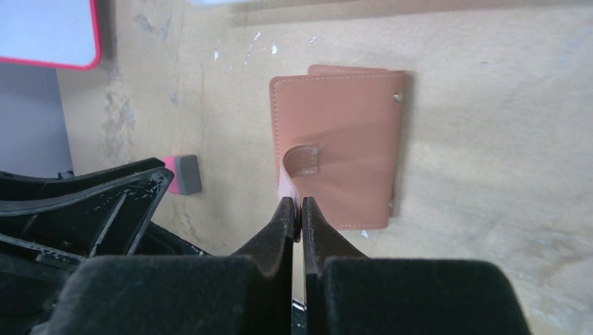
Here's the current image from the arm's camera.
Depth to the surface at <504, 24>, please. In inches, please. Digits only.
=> 6.3
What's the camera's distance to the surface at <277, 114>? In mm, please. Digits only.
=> 187
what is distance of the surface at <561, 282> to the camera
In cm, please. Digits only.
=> 17.0
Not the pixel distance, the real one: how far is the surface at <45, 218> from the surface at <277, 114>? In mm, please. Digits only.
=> 166
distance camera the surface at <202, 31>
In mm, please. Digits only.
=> 290
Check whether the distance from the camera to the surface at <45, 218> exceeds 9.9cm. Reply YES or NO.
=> YES
